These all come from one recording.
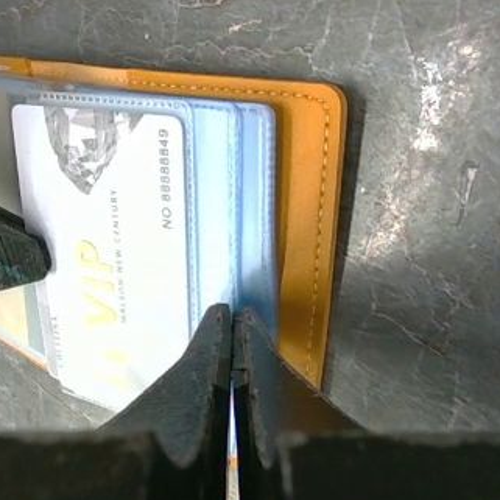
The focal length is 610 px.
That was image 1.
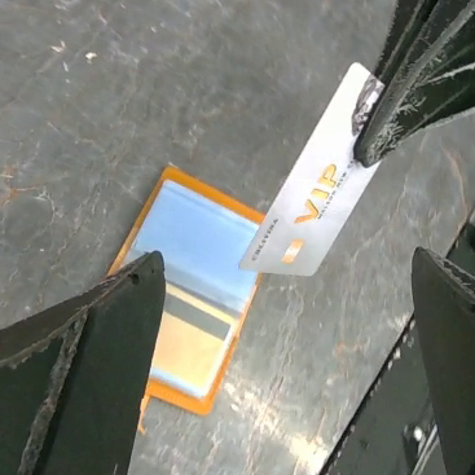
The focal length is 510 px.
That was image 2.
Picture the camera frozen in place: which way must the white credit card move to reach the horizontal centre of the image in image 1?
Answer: Right
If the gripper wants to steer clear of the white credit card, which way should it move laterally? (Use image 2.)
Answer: Left
